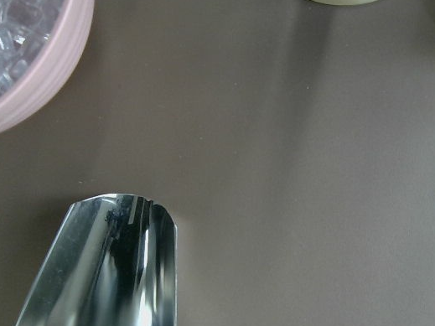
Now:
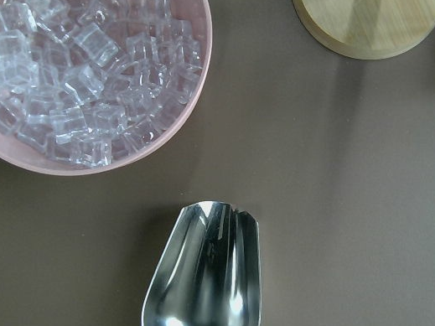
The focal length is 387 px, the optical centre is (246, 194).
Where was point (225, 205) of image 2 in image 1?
[138, 198]
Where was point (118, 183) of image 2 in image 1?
out of view
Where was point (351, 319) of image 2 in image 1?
out of view
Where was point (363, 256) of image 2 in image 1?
[321, 268]
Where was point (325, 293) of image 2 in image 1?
[270, 316]
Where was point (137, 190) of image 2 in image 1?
[20, 176]
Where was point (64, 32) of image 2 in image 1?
out of view
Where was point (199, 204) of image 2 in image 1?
[100, 198]
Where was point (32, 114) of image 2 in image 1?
out of view
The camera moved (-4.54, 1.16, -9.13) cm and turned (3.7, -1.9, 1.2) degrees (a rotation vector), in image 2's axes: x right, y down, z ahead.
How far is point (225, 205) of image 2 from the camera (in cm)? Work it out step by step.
Same point in image 1: (138, 198)
Lens distortion: small
Corrected for the turn = (138, 198) rotated by (-3.7, 1.9, -1.2) degrees = (152, 225)
Disparity in x = 152 - 225 = -73 px
Pixels from centre = 152 - 246 = -94 px
Depth = (focal length × move right - pixels from centre × move ahead) / disparity = (387 × (-4.54) - (-94) × (-9.13)) / (-73) = (-1756.98 - 858.22) / (-73) = -2615.2 / (-73) = 35.8 cm
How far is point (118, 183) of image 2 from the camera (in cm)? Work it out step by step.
Same point in image 1: out of view, so can't triangulate
Estimated depth ≈ 36.6 cm
